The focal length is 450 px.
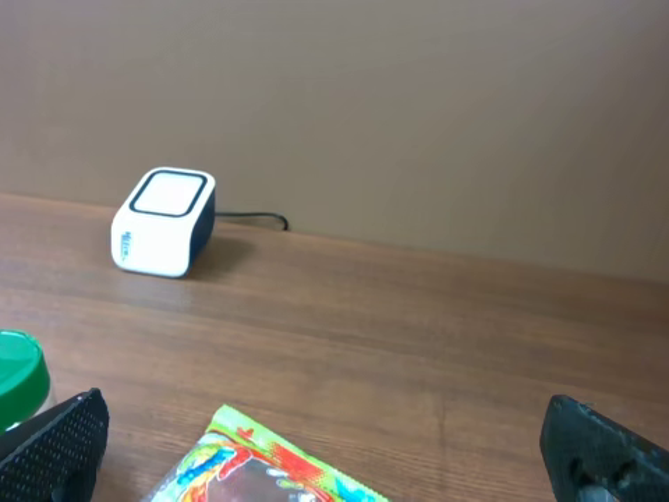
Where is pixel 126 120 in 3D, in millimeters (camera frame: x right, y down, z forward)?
(-279, -175, 596)

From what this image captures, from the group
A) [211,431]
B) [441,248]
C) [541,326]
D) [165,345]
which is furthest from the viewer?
[441,248]

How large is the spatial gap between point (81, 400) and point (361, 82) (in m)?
0.519

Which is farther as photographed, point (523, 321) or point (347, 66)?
point (347, 66)

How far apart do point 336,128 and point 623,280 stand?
16.94 inches

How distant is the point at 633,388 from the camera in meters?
0.408

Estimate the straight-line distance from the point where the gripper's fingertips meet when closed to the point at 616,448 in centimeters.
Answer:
5.2

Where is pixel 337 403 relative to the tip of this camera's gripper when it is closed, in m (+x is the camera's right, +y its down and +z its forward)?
(0.005, 0.084, 0.257)

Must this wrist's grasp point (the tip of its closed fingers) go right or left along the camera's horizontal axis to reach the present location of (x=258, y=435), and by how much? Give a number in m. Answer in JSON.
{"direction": "left", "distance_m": 0.047}

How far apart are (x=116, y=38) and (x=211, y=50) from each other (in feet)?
0.400

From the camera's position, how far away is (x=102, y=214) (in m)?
0.625

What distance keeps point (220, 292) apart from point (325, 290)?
0.371ft

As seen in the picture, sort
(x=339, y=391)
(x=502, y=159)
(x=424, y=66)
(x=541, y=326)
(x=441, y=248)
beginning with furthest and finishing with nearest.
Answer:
1. (x=441, y=248)
2. (x=502, y=159)
3. (x=424, y=66)
4. (x=541, y=326)
5. (x=339, y=391)

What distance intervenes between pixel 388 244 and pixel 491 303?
0.167 metres

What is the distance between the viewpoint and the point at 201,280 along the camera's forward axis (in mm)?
494

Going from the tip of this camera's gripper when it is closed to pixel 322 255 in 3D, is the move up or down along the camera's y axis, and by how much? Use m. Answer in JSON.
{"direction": "up", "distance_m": 0.028}

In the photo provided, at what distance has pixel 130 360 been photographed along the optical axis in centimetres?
36.9

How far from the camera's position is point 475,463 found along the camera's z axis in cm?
31.4

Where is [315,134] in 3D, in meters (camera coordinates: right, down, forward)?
(-0.024, -0.149, 0.577)

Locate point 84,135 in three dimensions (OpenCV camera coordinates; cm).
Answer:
(-34.5, -15.9, 61.2)

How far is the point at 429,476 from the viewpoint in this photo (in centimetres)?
30.1

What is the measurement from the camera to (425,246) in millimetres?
629

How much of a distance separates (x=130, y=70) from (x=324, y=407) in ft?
1.585

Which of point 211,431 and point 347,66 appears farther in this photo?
point 347,66

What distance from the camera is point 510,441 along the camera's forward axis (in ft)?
1.103

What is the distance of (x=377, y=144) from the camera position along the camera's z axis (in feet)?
1.883

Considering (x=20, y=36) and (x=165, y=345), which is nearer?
(x=165, y=345)
